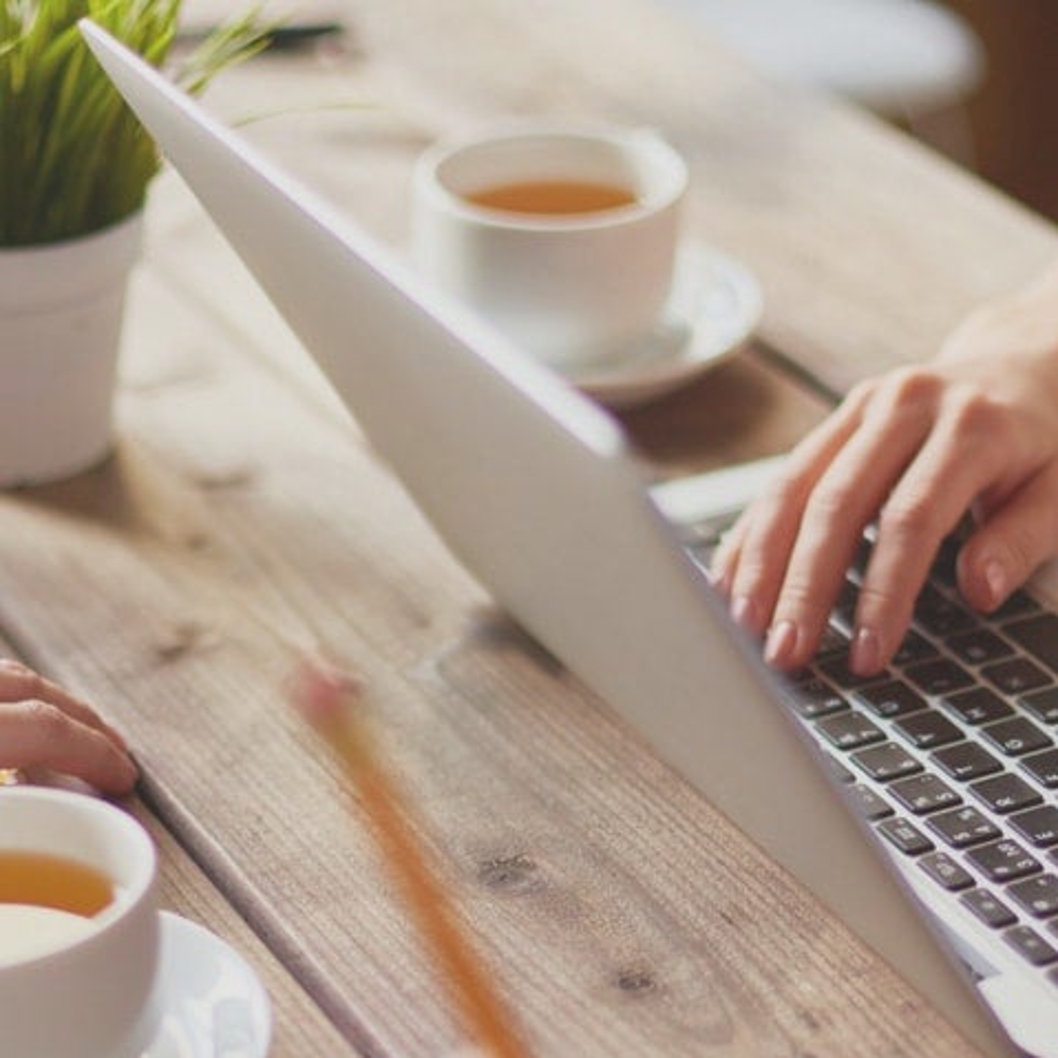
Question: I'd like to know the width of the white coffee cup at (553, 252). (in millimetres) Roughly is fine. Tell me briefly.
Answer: Best guess: 94 mm.

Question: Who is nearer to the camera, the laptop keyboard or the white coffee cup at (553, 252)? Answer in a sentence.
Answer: I'd say the laptop keyboard.

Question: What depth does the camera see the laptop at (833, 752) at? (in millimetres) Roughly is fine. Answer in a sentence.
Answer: Its depth is about 1055 mm.

